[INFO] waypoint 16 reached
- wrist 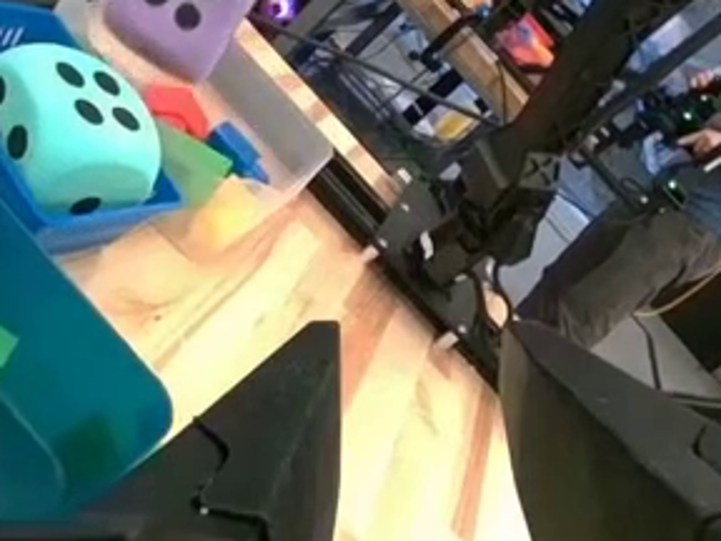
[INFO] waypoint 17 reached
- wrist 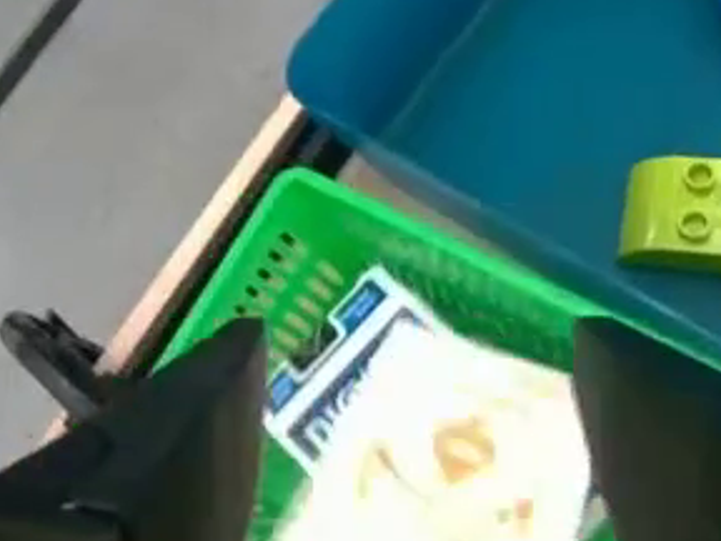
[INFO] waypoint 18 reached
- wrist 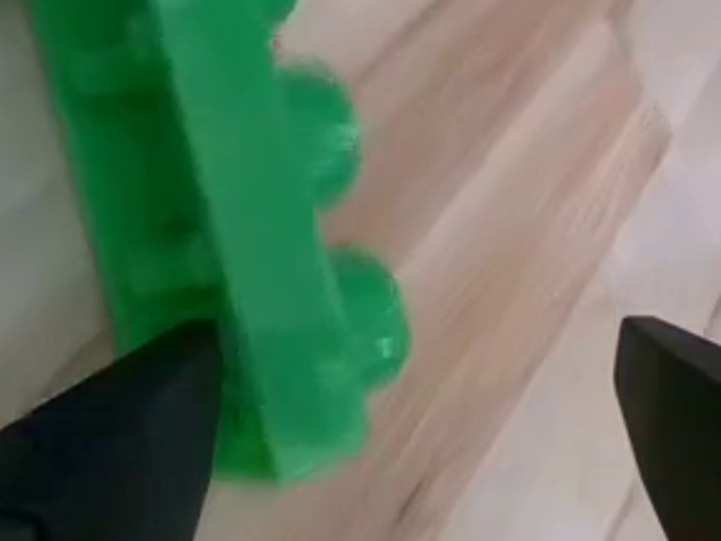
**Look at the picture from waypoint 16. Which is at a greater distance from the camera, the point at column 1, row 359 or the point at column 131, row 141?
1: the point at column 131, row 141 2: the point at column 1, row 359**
1

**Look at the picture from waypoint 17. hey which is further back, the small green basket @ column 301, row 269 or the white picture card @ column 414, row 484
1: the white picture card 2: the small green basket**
2

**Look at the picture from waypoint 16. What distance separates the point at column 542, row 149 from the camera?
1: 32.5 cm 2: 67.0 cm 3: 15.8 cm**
2

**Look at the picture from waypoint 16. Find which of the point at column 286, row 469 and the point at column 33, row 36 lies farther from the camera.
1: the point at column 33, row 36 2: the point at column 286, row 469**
1

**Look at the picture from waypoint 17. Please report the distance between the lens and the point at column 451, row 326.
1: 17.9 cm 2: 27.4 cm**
2

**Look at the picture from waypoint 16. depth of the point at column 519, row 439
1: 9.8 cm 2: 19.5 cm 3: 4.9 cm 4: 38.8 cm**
1

